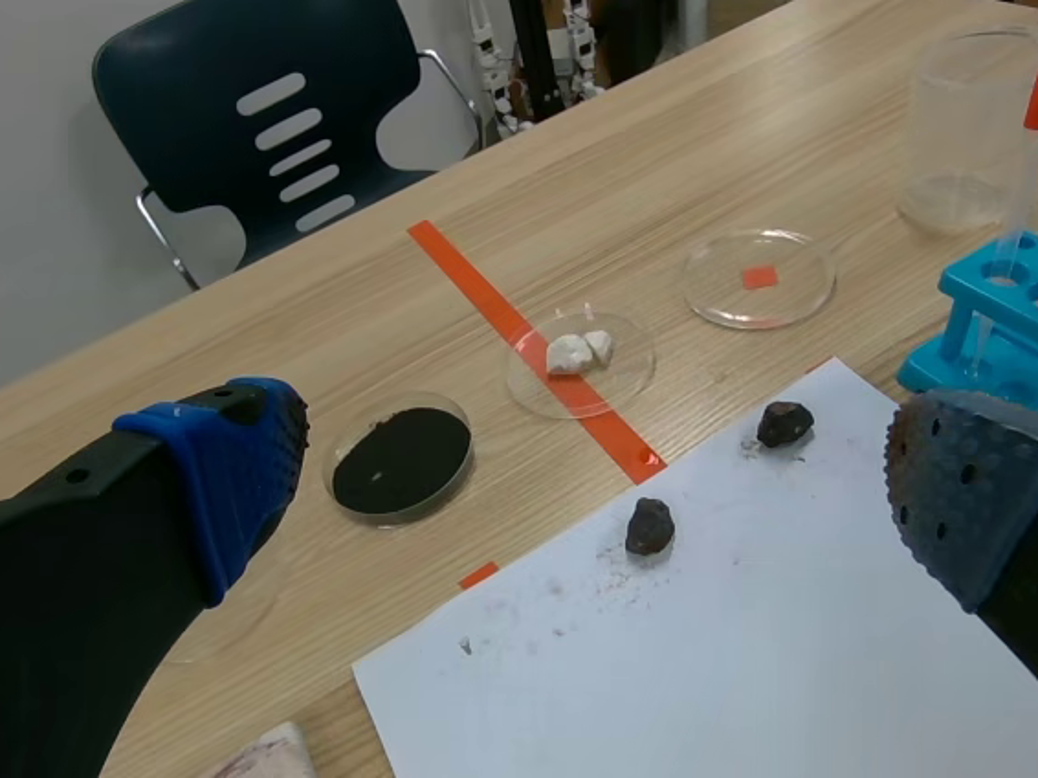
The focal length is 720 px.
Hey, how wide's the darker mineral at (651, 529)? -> 2.1 cm
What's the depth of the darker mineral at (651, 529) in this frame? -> 33.1 cm
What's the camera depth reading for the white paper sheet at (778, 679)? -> 28.9 cm
